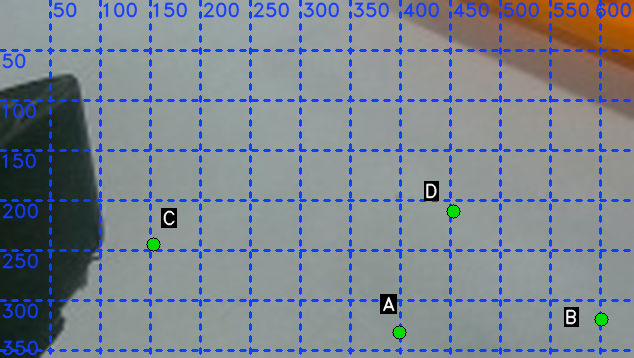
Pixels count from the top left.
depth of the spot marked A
Approximately 7.5 inches.

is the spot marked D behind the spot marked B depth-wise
Yes.

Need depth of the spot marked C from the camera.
Approximately 9.0 inches.

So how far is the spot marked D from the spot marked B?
Approximately 2.0 inches.

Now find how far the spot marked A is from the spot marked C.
Approximately 3.2 inches.

